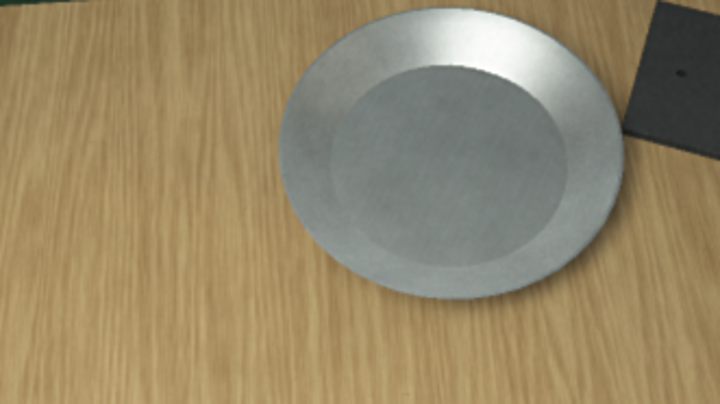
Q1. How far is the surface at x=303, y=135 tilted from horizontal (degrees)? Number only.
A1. 38

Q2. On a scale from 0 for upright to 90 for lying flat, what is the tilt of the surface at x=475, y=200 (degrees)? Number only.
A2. 90

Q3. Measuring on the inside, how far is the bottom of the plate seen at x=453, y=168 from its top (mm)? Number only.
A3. 28

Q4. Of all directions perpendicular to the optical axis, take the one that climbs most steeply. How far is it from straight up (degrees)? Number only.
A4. 61

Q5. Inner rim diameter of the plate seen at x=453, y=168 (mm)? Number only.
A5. 252

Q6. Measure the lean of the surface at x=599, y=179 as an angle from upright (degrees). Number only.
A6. 52

